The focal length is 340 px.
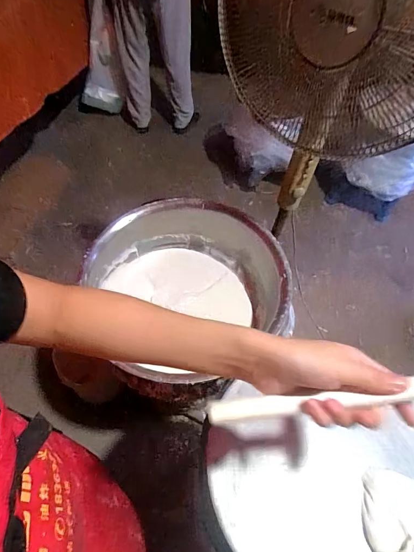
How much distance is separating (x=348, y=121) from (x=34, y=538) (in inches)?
33.74

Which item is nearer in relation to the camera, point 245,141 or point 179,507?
point 179,507

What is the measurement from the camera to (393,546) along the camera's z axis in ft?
1.398

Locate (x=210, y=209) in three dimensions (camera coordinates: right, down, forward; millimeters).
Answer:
(7, -184, 977)

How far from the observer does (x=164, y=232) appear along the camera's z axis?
1.039 meters

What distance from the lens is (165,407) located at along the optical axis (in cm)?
133.0

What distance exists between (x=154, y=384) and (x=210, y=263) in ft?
1.313

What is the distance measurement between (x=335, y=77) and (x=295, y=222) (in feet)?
5.043

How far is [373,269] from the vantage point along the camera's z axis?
6.496 feet

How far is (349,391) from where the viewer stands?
0.298 metres

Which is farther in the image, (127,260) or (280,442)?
(127,260)

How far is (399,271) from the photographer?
1.943 m

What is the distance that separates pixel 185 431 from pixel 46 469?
99.6 cm

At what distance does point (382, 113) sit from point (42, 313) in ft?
2.314

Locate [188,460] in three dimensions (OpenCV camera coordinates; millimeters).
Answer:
(-73, 694, 1210)

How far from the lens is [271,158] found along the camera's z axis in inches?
71.43

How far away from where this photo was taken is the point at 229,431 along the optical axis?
20.35 inches

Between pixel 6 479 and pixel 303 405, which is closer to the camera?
pixel 6 479

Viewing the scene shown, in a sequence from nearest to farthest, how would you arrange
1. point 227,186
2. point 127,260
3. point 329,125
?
1. point 329,125
2. point 127,260
3. point 227,186

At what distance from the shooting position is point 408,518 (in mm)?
449

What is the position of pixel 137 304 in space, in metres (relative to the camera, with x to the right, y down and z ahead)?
(-0.072, 0.030, 0.339)

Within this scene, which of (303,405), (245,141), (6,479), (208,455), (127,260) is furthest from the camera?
(245,141)

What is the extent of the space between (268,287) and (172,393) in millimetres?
395
